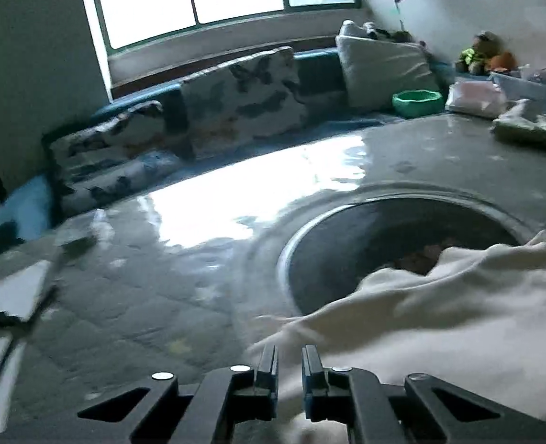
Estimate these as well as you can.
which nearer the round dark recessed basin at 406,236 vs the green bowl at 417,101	the round dark recessed basin
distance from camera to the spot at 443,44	76.6 inches
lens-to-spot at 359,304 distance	8.9 inches
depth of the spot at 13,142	59.6 inches
